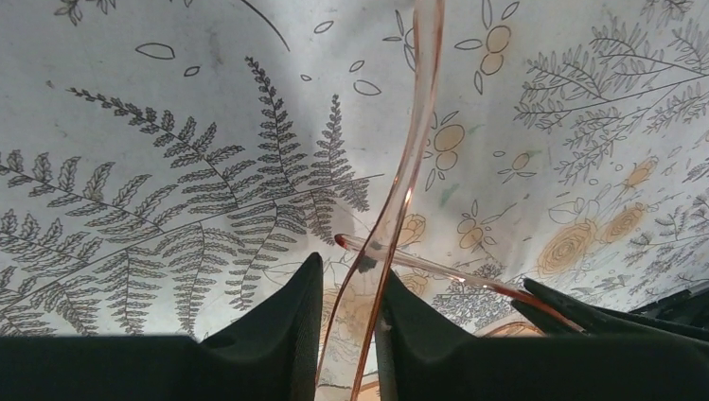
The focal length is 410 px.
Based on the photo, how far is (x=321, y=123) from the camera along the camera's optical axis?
129mm

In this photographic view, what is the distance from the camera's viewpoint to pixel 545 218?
0.207m

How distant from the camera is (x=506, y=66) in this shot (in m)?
0.144

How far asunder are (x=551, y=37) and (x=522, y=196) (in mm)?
72

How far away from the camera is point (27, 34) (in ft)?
0.296

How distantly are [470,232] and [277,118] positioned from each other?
0.110 m

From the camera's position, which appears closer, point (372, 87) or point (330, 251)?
point (372, 87)

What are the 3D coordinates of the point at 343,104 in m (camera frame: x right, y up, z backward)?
(-0.004, 0.030, -0.129)

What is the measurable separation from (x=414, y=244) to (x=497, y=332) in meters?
0.123

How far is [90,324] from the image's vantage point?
14.1cm

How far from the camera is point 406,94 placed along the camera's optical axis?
0.442ft

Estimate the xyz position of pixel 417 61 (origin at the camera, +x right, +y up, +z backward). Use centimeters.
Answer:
(2.0, 4.4, -12.9)

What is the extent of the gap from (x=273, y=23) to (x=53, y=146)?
0.214 ft

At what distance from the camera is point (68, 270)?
126mm

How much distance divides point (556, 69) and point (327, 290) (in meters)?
0.126

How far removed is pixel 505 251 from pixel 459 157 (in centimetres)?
7.5

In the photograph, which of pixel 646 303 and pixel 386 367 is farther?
pixel 646 303

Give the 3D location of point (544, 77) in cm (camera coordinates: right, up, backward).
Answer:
(7.1, 4.6, -15.3)

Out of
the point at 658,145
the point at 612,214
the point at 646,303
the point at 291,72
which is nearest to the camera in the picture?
the point at 291,72

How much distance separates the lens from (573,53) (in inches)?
5.94

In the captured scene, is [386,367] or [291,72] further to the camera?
[291,72]

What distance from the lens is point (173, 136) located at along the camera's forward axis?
0.115 metres

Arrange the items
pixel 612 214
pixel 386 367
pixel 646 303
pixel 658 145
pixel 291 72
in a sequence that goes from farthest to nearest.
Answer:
pixel 646 303
pixel 612 214
pixel 658 145
pixel 291 72
pixel 386 367
